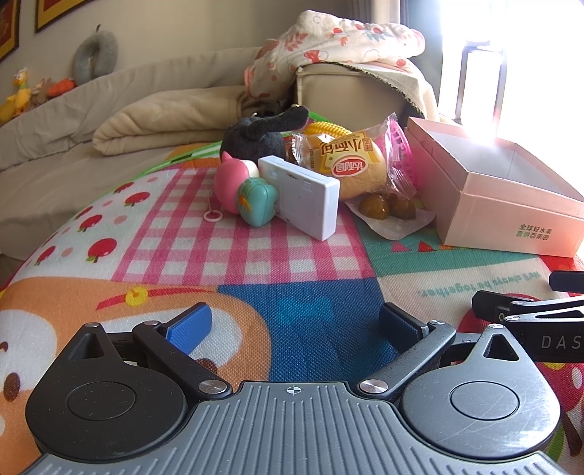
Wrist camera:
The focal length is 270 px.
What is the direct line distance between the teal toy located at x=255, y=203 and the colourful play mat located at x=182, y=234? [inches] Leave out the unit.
2.8

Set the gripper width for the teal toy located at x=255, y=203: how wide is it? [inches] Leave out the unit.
1.2

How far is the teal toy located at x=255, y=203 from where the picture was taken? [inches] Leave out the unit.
8.2

